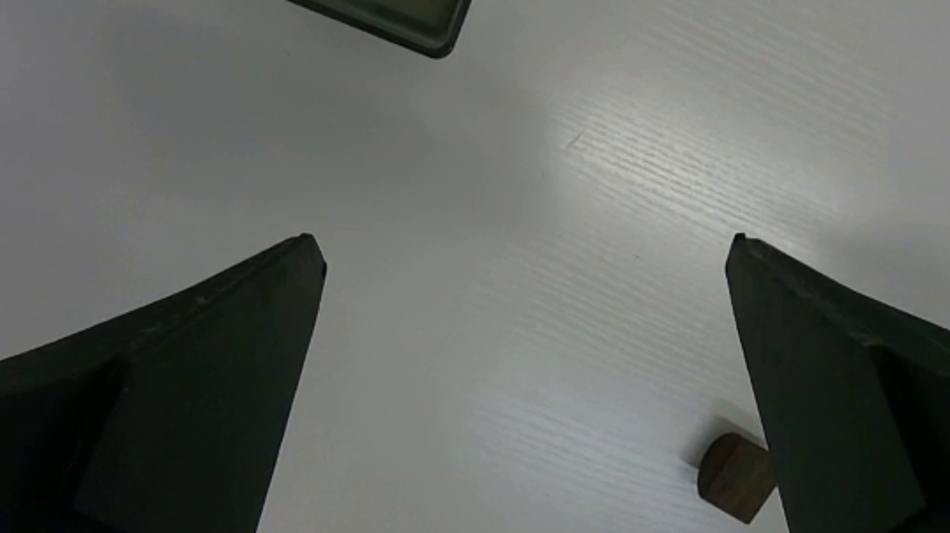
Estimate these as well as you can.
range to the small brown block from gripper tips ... 22.8 cm.
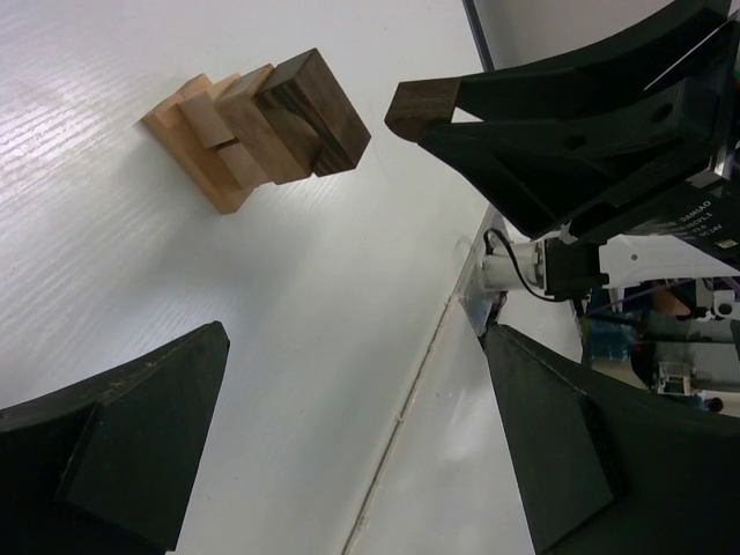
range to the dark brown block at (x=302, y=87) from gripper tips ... 14.0 cm.
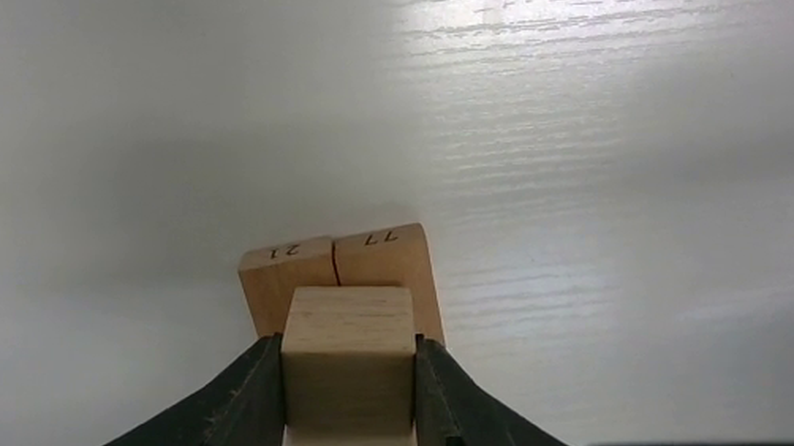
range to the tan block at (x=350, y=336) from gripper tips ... 1.1 cm.
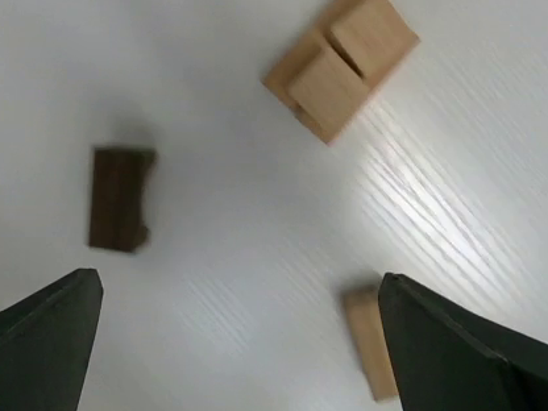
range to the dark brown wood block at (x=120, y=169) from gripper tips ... 16.2 cm.
